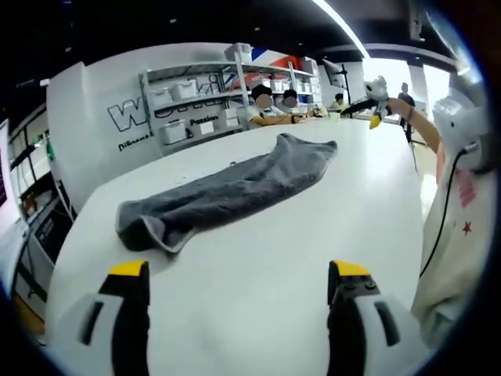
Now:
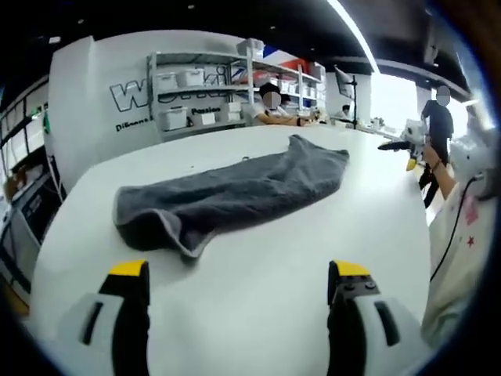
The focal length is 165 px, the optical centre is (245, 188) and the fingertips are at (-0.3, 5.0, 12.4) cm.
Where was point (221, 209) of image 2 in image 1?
[197, 212]
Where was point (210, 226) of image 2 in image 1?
[190, 226]
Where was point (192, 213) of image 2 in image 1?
[173, 217]
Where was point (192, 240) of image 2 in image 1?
[173, 239]
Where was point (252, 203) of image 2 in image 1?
[224, 204]
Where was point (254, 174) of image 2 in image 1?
[234, 177]
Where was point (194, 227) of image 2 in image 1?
[175, 228]
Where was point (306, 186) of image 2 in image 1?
[280, 182]
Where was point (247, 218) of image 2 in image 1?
[221, 217]
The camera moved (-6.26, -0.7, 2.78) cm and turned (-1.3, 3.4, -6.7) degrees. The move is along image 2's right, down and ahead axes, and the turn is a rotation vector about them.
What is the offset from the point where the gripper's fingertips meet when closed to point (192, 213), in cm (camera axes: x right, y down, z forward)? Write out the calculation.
Same point in image 1: (173, 217)
Lens distortion: too large to triangulate
Depth by eye ≈ 20.7 cm
Right of the camera ≈ -6.9 cm
Down from the camera ≈ 3.3 cm
From the fingertips = (right, down, depth) - fingertips = (-6.9, 3.3, 20.7) - (-0.3, 5.0, 12.4) = (-6.6, -1.7, 8.3) cm
If I closed now, would that point be between the fingertips? no
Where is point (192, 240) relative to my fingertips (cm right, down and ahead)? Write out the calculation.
Same point in image 1: (173, 239)
Lens distortion: too large to triangulate
Depth by eye ≈ 19.0 cm
Right of the camera ≈ -6.4 cm
Down from the camera ≈ 6.5 cm
From the fingertips = (right, down, depth) - fingertips = (-6.4, 6.5, 19.0) - (-0.3, 5.0, 12.4) = (-6.1, 1.5, 6.6) cm
If I closed now, would that point be between the fingertips? no
